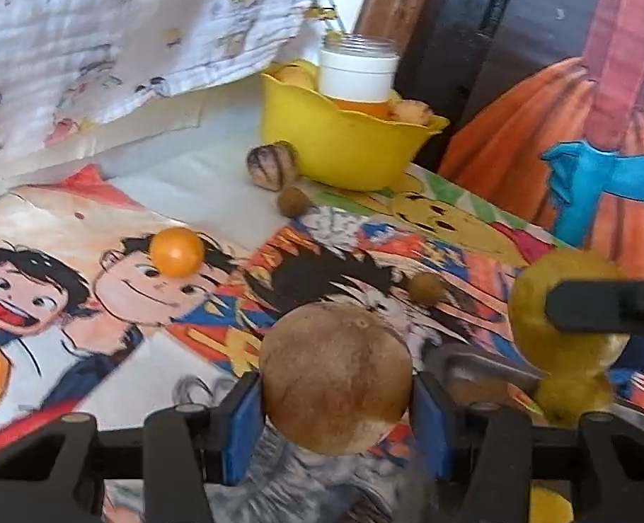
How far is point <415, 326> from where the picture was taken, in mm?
380 millimetres
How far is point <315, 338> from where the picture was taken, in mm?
127 millimetres
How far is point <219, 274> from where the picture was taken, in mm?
359 millimetres
